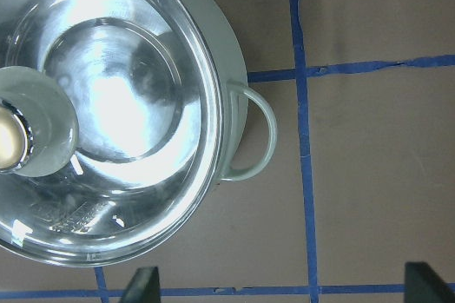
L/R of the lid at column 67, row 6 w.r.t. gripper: left
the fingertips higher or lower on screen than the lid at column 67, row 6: lower
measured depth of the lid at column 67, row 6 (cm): 32
